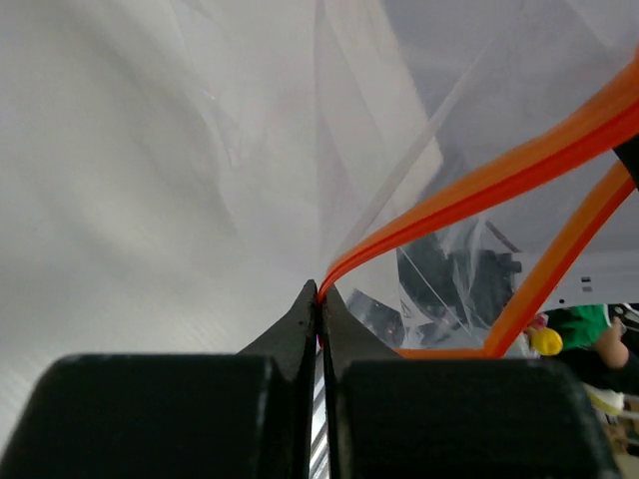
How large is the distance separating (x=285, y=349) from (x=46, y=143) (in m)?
0.249

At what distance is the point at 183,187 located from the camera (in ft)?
1.028

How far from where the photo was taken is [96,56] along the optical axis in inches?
10.77

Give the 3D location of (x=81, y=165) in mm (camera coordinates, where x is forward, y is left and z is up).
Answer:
(260, 162, 49)

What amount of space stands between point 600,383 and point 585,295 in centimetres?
134.5

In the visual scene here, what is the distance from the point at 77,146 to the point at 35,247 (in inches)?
2.86

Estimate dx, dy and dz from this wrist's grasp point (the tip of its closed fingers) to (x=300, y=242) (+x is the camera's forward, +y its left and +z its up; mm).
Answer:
(255, 20, 13)

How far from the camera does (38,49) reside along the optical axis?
24.8cm

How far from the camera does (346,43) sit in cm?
49.5

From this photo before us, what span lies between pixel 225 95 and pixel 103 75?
4.07 inches

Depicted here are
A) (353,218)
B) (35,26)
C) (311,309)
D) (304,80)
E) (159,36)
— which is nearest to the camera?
(311,309)

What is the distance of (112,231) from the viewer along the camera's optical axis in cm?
27.1

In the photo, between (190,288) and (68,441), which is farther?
(190,288)

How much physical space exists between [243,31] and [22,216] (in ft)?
0.839

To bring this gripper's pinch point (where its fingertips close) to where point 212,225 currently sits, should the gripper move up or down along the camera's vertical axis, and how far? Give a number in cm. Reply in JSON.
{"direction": "up", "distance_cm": 2.9}

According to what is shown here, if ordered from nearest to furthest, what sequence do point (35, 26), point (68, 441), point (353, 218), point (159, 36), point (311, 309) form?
1. point (68, 441)
2. point (311, 309)
3. point (35, 26)
4. point (159, 36)
5. point (353, 218)

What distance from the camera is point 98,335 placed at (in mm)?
258

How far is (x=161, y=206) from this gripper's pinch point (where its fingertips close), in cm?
19.7

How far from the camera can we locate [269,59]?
1.295 feet

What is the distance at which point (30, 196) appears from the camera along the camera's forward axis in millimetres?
238

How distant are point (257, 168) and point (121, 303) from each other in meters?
0.171

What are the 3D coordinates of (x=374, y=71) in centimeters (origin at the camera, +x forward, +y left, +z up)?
(53.5, -7.4, 23.0)

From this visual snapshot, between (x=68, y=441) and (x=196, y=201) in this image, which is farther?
(x=196, y=201)

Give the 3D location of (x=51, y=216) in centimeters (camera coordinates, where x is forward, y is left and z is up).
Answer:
(24.5, 17.2, 1.4)

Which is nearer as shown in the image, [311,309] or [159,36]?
[311,309]

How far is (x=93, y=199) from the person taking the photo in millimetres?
264

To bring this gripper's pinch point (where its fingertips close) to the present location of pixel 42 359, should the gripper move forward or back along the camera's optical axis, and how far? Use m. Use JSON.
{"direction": "forward", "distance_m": 0.085}
